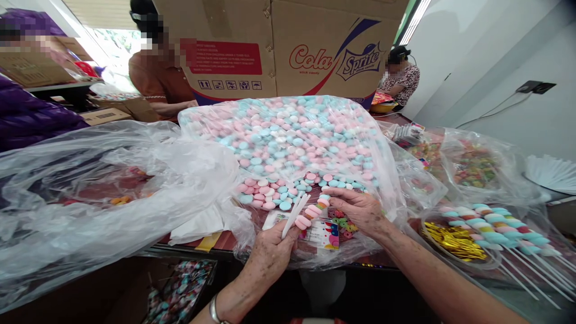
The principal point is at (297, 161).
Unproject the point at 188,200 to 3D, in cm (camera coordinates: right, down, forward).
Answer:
(-16.6, 7.9, 21.6)

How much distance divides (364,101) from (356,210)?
0.60m

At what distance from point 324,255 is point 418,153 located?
1.778ft

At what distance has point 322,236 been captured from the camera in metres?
0.29

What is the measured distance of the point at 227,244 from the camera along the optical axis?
27.3 cm

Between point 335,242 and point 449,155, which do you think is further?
point 449,155

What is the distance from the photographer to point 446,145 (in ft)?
1.50

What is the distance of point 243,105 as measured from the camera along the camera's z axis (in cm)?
35.6

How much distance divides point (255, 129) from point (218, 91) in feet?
0.93

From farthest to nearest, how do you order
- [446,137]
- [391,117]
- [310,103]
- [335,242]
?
[391,117]
[446,137]
[310,103]
[335,242]

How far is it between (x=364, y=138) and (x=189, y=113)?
0.44 m

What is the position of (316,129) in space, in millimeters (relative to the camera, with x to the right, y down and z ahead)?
(53, -115, 381)

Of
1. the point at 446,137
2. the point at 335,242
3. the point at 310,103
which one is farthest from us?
the point at 446,137

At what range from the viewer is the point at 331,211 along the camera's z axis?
34.1cm

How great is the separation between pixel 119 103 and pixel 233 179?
1.76 m

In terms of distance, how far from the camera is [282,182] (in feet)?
1.14

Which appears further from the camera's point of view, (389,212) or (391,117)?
(391,117)

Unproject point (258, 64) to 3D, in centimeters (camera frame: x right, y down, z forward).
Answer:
(-11.7, -39.3, 43.1)

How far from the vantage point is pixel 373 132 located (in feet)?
1.29

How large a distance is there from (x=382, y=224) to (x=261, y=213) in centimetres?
24.3

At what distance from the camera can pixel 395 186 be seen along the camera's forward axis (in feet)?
1.00

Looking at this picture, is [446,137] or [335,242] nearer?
[335,242]

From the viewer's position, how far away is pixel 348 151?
0.40 meters
